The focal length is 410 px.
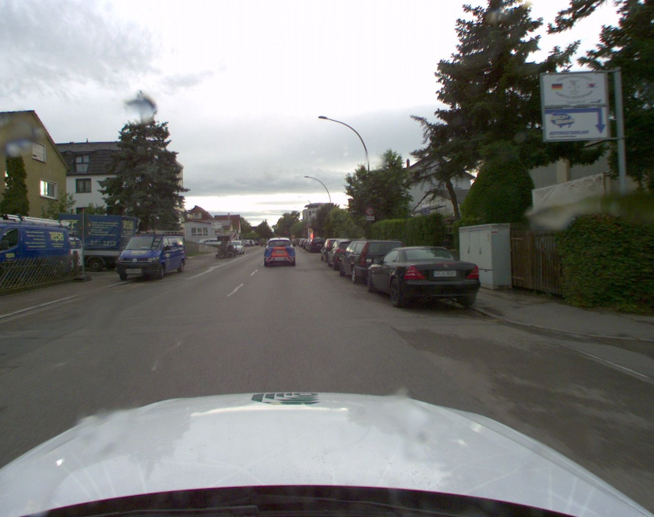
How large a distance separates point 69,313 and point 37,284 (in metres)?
6.86

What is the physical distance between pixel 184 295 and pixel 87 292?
376 centimetres

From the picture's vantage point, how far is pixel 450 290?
8.56 metres

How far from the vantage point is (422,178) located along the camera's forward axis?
21342 mm

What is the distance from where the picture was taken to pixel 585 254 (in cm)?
851

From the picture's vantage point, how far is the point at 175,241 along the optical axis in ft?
64.0

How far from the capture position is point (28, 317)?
822 centimetres

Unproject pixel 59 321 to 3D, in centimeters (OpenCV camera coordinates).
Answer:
(-531, 124, 749)

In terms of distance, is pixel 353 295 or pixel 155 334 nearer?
pixel 155 334

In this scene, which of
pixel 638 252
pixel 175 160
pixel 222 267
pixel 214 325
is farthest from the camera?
pixel 175 160

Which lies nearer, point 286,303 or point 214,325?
point 214,325

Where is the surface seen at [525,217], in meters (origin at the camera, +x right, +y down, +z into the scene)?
(5.92, -1.26, 13.10)

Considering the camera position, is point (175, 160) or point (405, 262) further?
point (175, 160)

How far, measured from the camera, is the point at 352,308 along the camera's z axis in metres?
8.43

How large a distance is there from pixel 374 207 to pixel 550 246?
19654 millimetres

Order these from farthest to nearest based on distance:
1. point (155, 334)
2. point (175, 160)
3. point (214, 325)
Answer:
1. point (175, 160)
2. point (214, 325)
3. point (155, 334)

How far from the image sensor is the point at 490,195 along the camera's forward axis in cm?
1309

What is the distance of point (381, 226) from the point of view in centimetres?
2464

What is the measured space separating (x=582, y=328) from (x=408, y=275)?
9.58ft

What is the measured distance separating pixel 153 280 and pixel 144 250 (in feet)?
4.44

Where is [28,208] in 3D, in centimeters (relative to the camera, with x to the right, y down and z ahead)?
(-1856, -304, 2299)

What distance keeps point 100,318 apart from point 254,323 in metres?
3.40

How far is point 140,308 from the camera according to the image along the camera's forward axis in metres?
9.03
